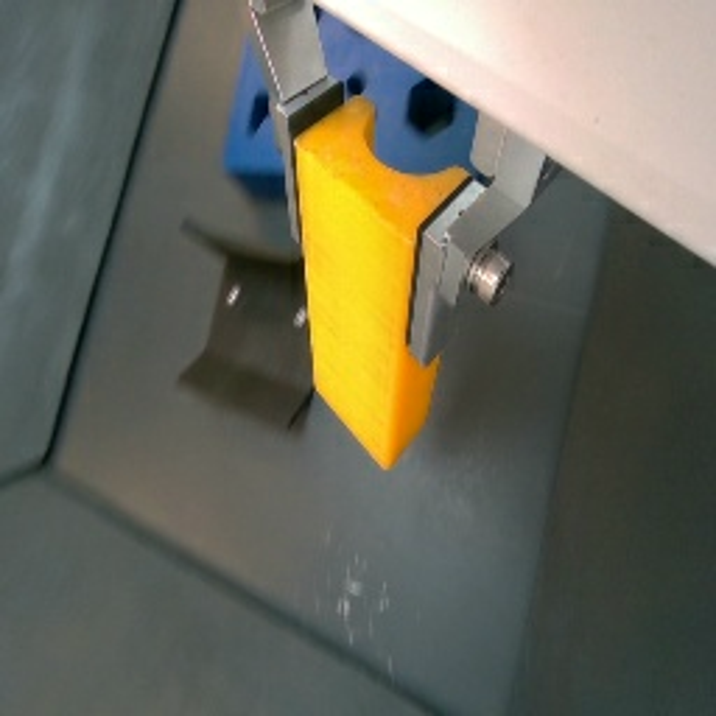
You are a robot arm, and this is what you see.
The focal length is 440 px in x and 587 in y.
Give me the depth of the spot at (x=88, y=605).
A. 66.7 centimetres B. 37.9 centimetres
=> B
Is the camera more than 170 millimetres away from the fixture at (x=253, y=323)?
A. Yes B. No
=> A
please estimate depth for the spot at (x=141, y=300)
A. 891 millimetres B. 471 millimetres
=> B
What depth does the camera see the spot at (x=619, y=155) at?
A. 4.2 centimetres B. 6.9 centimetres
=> B
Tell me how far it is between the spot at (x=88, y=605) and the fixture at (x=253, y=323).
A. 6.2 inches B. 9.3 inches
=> B
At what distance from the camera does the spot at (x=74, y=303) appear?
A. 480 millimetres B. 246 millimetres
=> A
